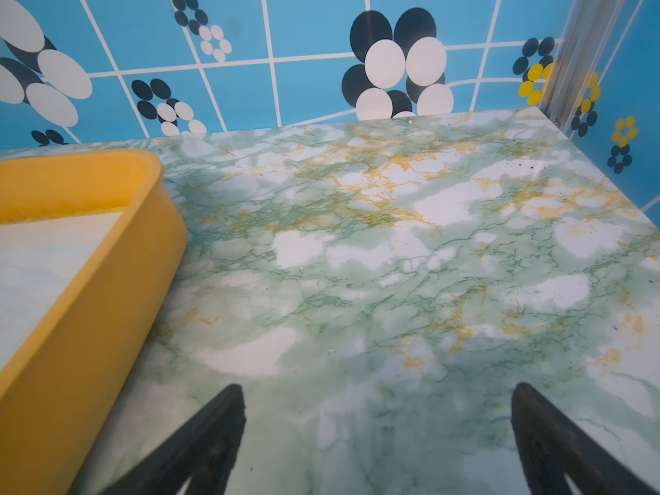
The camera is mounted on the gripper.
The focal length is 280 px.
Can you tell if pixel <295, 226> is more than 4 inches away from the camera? Yep
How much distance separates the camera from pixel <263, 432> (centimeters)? Around 15.6 centimeters
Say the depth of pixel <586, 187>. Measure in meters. Around 0.230 meters
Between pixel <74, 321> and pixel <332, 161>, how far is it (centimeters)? Around 24.2 centimeters
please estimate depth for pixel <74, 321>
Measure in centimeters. Around 14.2 centimeters
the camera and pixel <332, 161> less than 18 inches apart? Yep
